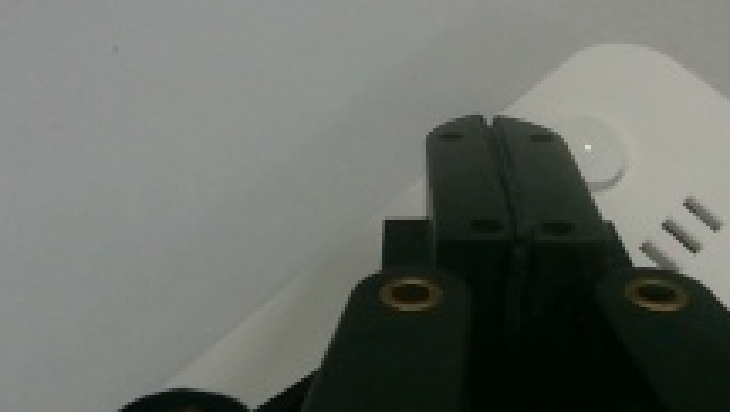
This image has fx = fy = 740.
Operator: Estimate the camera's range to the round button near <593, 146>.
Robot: 0.13 m.
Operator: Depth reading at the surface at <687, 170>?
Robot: 0.13 m.
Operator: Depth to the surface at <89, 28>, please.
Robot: 0.19 m.
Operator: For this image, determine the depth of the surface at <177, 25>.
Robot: 0.19 m.
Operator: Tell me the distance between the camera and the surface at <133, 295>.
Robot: 0.15 m.
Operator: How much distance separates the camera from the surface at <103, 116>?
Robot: 0.17 m.
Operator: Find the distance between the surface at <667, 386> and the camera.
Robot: 0.06 m.
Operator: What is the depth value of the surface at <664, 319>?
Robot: 0.07 m.
